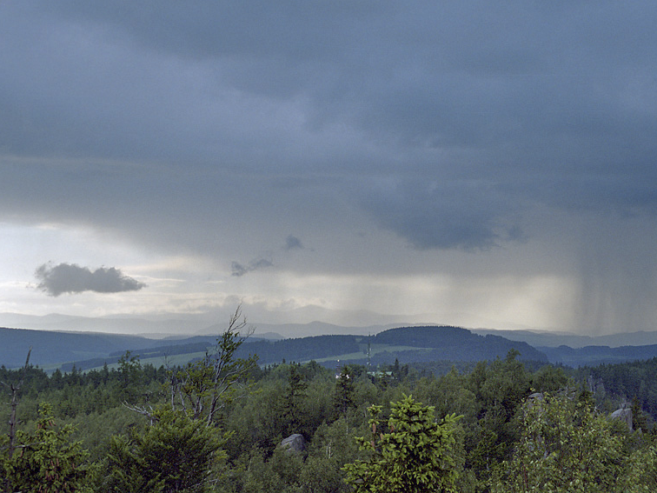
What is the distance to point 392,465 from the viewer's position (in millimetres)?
24568

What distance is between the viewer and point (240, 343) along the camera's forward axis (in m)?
34.8

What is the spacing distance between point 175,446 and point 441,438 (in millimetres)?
16388

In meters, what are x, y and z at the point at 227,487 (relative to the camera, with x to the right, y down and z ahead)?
(-12.12, 29.20, 57.51)

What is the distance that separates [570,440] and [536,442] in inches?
90.3

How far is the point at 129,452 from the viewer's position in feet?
99.8

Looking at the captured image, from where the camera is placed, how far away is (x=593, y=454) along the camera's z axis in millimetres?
20599

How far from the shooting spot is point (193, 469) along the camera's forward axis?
30.8 meters

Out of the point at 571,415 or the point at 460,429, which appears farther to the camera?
the point at 460,429

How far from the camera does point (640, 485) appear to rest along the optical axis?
1907 cm

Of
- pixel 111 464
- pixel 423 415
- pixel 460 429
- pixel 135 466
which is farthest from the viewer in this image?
pixel 460 429

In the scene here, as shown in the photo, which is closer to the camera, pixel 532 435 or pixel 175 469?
pixel 532 435

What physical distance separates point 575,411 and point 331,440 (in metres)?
60.3

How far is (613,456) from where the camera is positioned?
21.4 m

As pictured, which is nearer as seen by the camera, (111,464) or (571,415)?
(571,415)

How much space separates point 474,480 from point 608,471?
34187 mm

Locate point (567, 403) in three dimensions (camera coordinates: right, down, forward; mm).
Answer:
(12191, 8025, 23453)

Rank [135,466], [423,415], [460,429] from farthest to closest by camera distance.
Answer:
[460,429], [135,466], [423,415]

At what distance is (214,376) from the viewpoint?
34.7 meters

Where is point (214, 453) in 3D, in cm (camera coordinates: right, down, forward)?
(-799, 1467, 3361)

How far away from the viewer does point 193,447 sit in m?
30.1

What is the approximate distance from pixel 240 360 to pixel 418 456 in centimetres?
1571

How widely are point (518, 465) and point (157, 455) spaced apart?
21.0 meters
